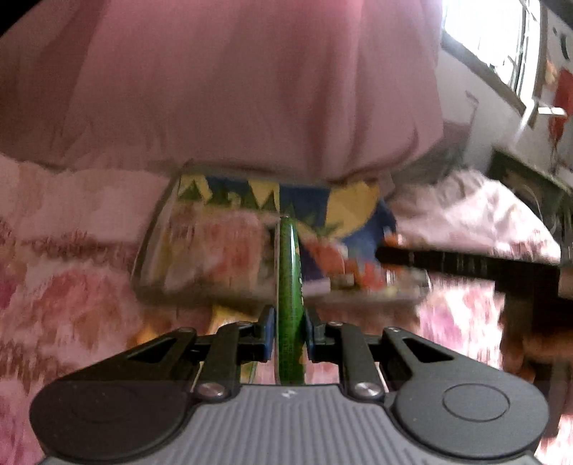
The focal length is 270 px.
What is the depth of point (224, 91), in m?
0.491
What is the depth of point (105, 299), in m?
0.226
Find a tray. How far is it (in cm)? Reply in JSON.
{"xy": [147, 250], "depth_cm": 27.0}
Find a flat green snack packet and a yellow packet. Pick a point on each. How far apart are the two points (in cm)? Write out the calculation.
Flat green snack packet: at (289, 272), depth ≈ 15.6 cm
Yellow packet: at (229, 313), depth ≈ 24.5 cm
Offset in the image plane ≈ 7.5 cm
Depth offset = 24.5 − 15.6 = 8.9 cm
Distance = √(offset in the image plane² + depth offset²) = √(7.5² + 8.9²) = 11.6 cm
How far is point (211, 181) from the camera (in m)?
0.431
